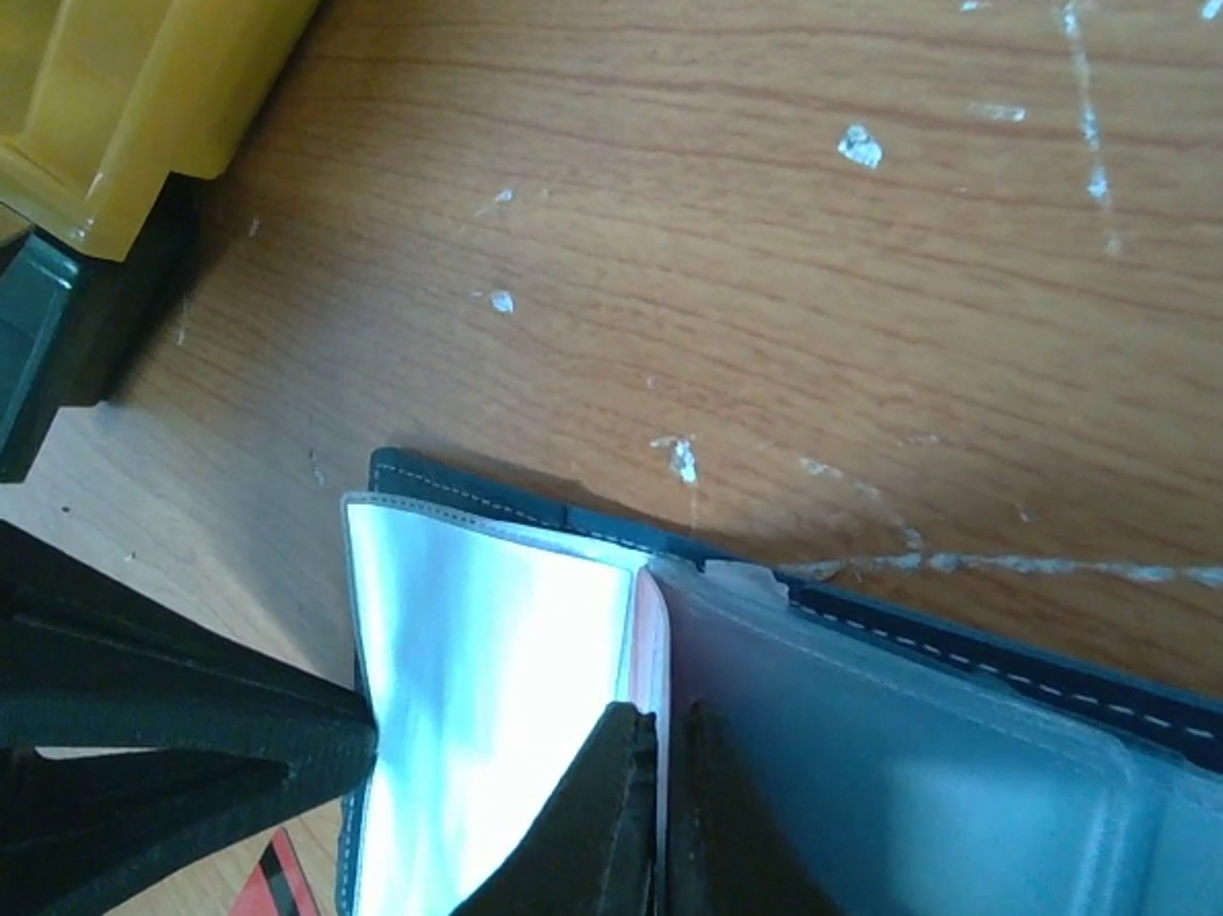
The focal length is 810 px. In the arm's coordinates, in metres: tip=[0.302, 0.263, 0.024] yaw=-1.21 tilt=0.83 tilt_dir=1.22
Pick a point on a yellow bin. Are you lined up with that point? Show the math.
Yellow bin: pixel (138, 73)
Spot straight below the gripper: (739, 708)
Error right in the image ~ -0.114 m
Error up in the image ~ 0.110 m
Image right, in the arm's axes = (cos(yaw), sin(yaw)) = (cos(-1.21), sin(-1.21)) = (0.353, -0.936)
Image up, in the arm's axes = (-sin(yaw), cos(yaw)) = (0.936, 0.353)
Move = error right * image right + error up * image up = -0.114 * (0.353, -0.936) + 0.110 * (0.936, 0.353) = (0.063, 0.146) m
New position = tip + move = (0.302, 0.263) + (0.063, 0.146) = (0.365, 0.409) m
Distance to move = sqrt(0.063**2 + 0.146**2) = 0.159 m
Lined up (within 0.02 m)? 0.159 >= 0.02, so no
